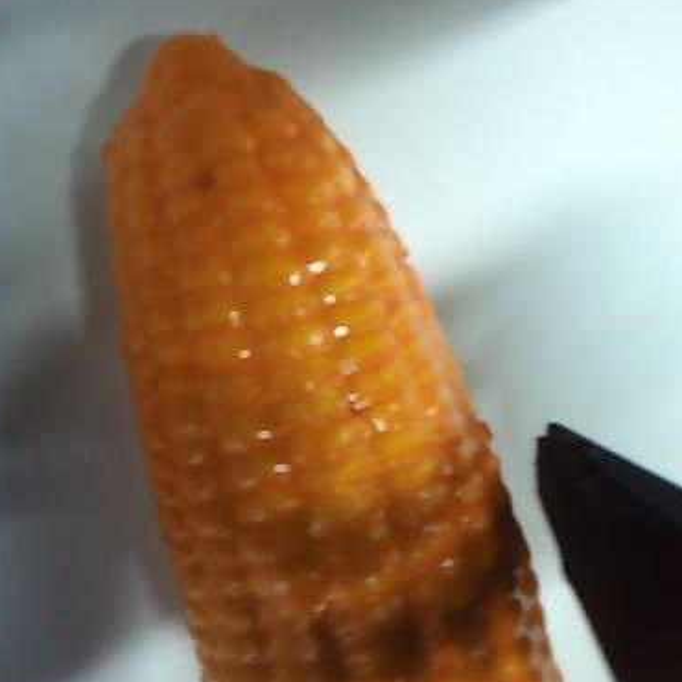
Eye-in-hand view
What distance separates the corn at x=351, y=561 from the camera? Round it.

Estimated at 4 in.

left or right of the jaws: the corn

Hmm, right.

